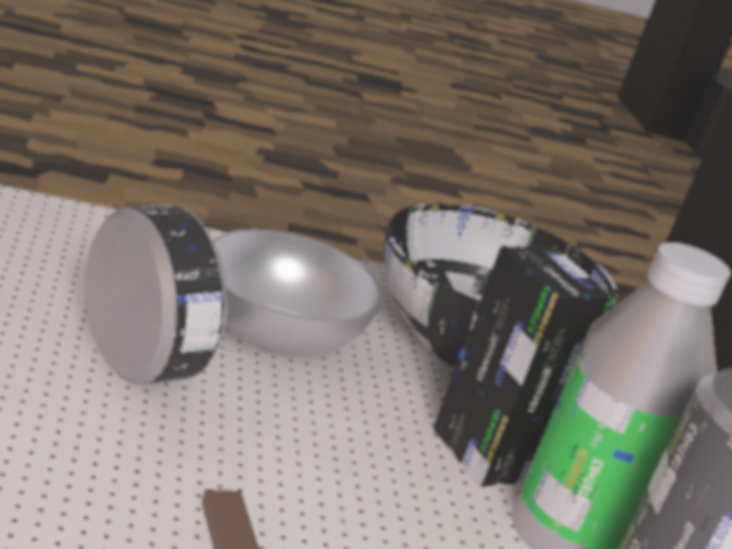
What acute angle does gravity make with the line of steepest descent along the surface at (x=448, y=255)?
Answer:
around 32 deg
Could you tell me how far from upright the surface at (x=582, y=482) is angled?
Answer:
around 0 deg
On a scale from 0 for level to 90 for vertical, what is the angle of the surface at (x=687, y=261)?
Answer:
around 2 deg
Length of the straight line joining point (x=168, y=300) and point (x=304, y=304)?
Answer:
around 6.2 inches
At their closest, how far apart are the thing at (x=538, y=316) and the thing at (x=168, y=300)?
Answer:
around 4.7 inches
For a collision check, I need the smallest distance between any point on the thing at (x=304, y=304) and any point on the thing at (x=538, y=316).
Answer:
around 2.1 inches
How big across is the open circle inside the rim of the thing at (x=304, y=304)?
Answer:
around 3.7 inches
